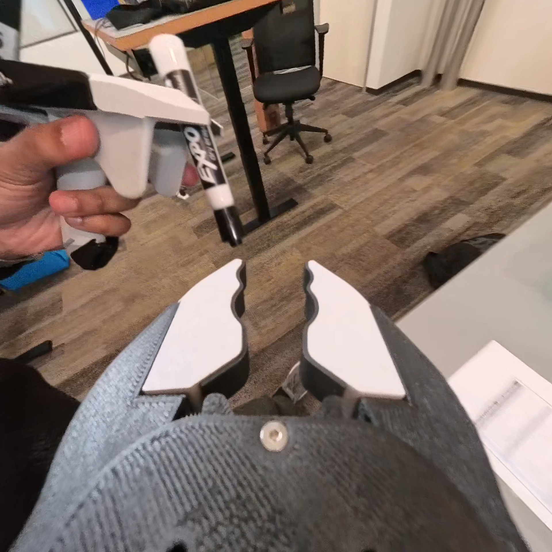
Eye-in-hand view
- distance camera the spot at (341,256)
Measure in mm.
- roughly 1463 mm
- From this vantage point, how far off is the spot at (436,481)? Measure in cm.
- roughly 4.5 cm
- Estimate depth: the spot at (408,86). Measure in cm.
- roughly 264.9 cm
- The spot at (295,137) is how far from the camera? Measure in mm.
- roughly 2106 mm
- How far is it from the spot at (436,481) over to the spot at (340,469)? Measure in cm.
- roughly 1.8 cm
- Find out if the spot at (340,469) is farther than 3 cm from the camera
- yep
